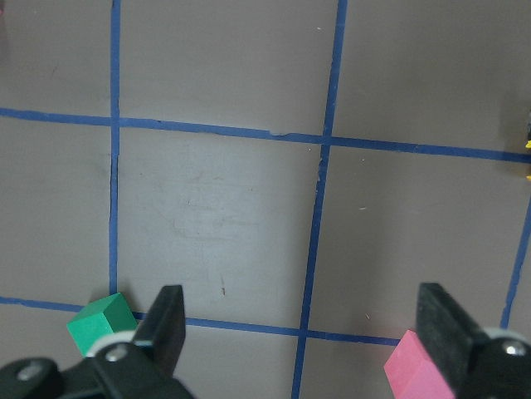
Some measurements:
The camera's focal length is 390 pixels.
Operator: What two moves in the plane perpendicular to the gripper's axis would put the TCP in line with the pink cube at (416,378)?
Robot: Right by 134 mm, down by 196 mm
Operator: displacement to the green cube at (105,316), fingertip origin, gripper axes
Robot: Left by 199 mm, down by 142 mm, forward by 236 mm
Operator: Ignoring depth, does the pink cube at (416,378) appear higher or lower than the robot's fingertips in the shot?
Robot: Lower
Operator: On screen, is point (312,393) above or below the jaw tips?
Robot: Below
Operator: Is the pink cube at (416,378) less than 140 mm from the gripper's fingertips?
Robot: No
